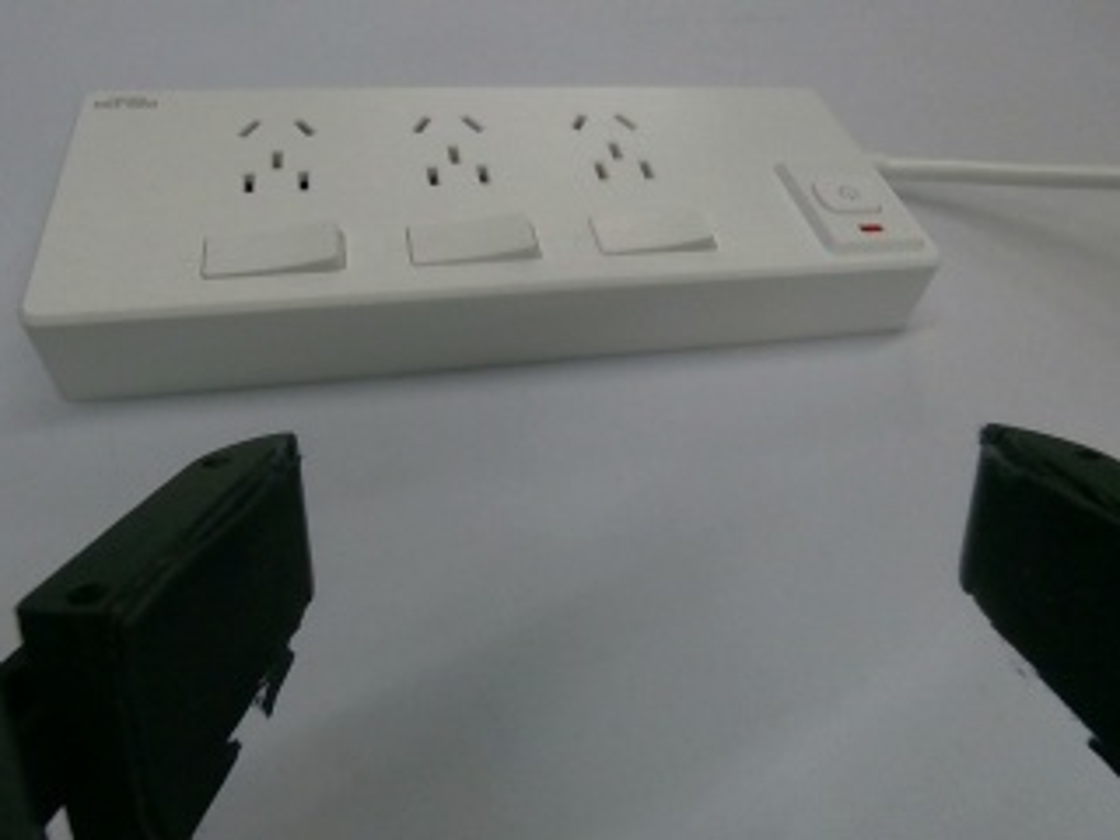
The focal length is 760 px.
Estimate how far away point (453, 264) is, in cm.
17.0
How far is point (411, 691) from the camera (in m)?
0.134
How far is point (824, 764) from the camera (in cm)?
13.4
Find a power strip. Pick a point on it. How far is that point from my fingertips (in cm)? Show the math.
Where the fingertips would meet: pixel (625, 463), depth ≈ 11.2 cm
Power strip: pixel (302, 236), depth ≈ 16.7 cm
Forward = object depth - fingertip depth = 16.7 - 11.2 = 5.5 cm
Right of the fingertips ≈ -6.6 cm
Down from the fingertips ≈ -4.7 cm
Straight-line distance = √(forward² + right² + down²) = √(5.5² + (-6.6)² + (-4.7)²) = 9.8 cm
